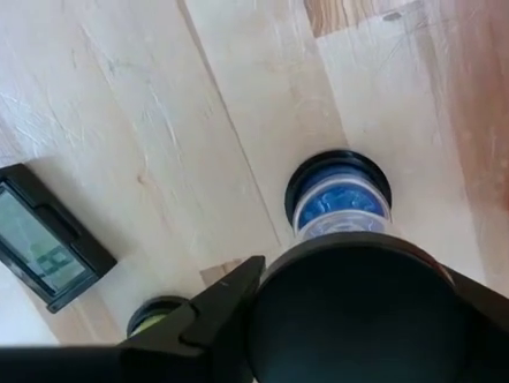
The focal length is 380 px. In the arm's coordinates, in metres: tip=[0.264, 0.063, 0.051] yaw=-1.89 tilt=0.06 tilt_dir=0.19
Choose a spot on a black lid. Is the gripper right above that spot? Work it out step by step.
Black lid: at (358, 329)
Where the gripper would land: (343, 274)
Error right in the picture ≈ 0.000 m
Error up in the picture ≈ 0.009 m (measured parallel to the ground, though from here the point appears below the landing spot)
Picture right, in the arm's axes = (cos(yaw), sin(yaw)) = (cos(-1.89), sin(-1.89)) = (-0.314, -0.949)
Picture up, in the arm's axes = (-sin(yaw), cos(yaw)) = (0.949, -0.314)
Move = error right × picture right + error up × picture up = 0.000 × (-0.314, -0.949) + 0.009 × (0.949, -0.314) = (0.009, -0.003) m
Target = tip + move = (0.264, 0.063) + (0.009, -0.003) = (0.273, 0.060) m
Distance to move = √(0.009² + (-0.003)²) = 0.009 m
Lined up (within 0.02 m)? 0.009 < 0.02, so yes
